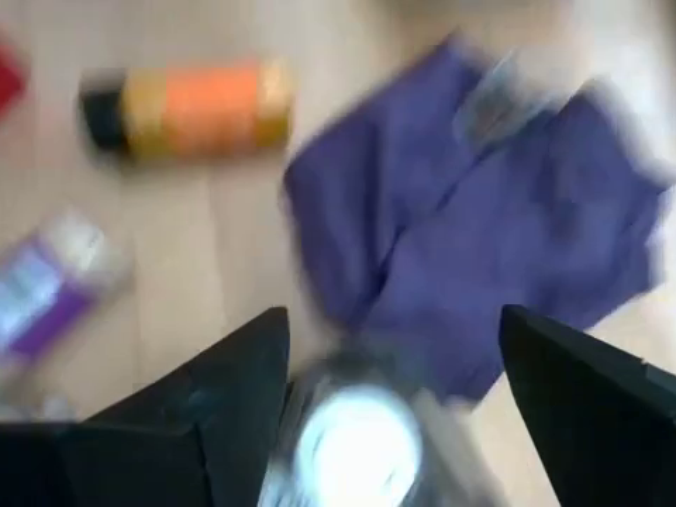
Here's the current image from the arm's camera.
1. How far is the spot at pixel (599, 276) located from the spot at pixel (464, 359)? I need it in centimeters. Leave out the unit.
11.4
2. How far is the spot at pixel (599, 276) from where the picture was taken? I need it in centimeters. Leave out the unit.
29.3
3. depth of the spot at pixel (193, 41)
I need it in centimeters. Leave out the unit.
30.1
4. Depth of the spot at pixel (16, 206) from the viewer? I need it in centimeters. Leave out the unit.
26.7
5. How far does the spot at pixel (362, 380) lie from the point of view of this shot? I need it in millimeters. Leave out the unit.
197
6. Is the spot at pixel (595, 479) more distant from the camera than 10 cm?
no
